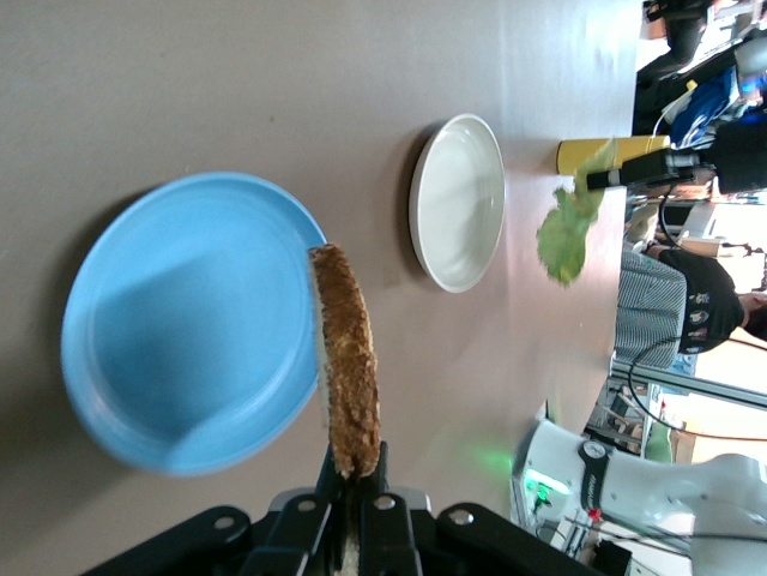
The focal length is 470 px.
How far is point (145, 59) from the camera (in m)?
0.272
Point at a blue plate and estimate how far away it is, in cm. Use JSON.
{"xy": [189, 363], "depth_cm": 31.5}
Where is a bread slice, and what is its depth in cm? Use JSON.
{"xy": [344, 341], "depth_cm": 13.4}
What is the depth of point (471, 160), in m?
0.571
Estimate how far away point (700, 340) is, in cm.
216.7
